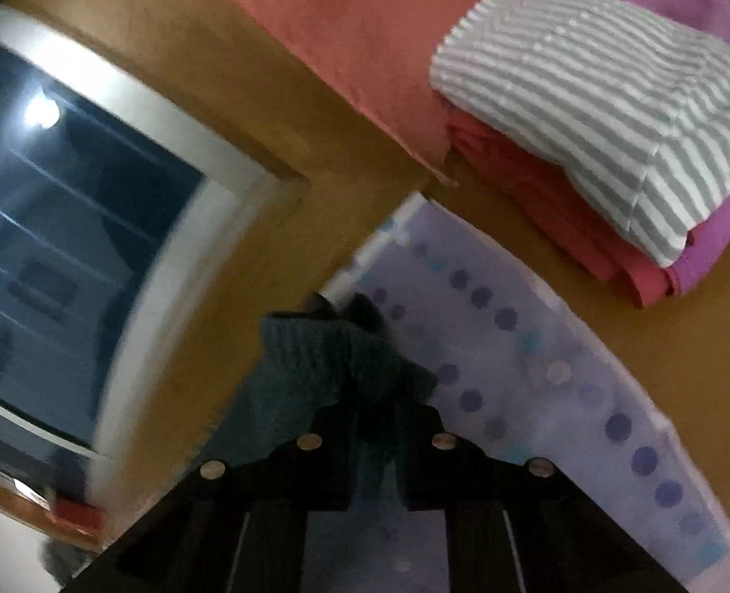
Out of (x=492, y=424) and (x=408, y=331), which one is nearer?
(x=492, y=424)

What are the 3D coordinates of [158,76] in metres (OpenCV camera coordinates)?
(-0.133, -0.140, 0.135)

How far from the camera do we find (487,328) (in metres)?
0.172

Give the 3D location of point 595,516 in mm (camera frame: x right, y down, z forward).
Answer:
(51, 49, 44)

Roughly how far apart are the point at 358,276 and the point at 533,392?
0.163 metres

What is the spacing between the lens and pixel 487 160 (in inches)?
7.55

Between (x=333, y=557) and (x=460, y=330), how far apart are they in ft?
0.578

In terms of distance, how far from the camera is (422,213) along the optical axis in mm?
239

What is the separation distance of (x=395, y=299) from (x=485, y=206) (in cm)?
9.2

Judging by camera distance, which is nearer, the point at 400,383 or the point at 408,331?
the point at 400,383

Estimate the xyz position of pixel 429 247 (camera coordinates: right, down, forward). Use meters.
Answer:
(0.046, -0.035, 0.223)

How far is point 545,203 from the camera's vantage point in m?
0.157

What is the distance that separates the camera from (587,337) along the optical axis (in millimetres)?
128

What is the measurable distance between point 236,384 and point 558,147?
0.289m

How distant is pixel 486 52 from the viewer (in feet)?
0.447

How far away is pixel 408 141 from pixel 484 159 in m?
0.055

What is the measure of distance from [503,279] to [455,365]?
2.27 inches

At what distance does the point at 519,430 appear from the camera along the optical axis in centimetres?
13.6

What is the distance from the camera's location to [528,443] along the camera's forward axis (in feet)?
0.426

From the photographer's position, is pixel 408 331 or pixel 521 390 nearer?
pixel 521 390

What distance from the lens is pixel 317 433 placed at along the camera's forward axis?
0.271 ft
